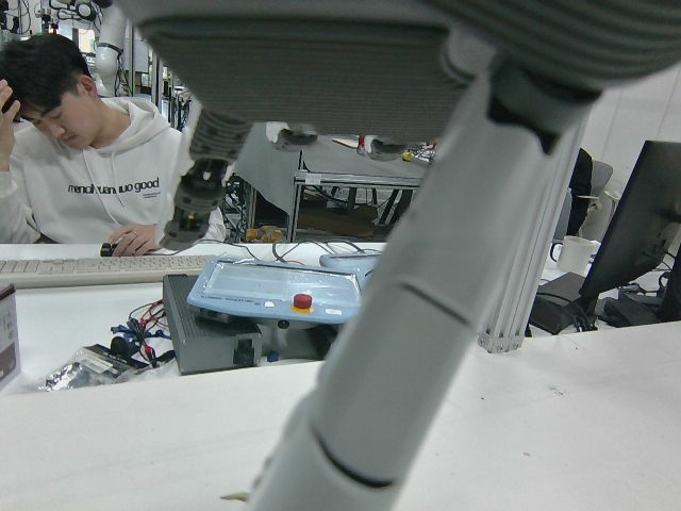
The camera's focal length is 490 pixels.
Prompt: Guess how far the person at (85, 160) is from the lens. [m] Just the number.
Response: 1.173

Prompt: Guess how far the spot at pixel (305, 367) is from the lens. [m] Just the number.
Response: 0.645

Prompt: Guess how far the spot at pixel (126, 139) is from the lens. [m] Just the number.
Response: 1.188

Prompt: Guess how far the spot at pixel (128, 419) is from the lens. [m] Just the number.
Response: 0.509

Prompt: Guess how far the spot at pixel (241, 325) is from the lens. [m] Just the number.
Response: 0.761

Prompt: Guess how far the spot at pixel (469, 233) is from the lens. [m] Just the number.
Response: 0.077

